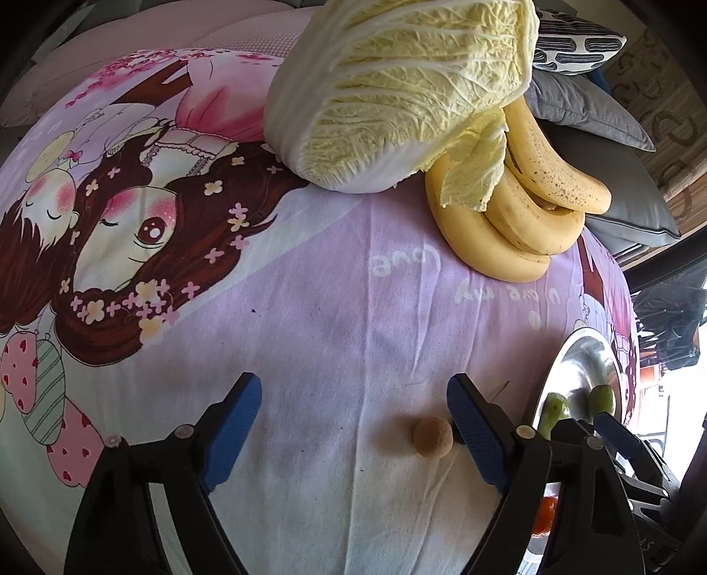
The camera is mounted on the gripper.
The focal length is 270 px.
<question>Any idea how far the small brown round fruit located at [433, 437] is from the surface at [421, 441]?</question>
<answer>8 millimeters</answer>
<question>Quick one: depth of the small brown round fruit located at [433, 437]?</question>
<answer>137 millimeters</answer>
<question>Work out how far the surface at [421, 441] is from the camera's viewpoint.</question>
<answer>140 millimeters</answer>
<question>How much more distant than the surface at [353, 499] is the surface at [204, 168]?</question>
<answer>29 millimeters</answer>
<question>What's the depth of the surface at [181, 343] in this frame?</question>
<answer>126 millimeters</answer>
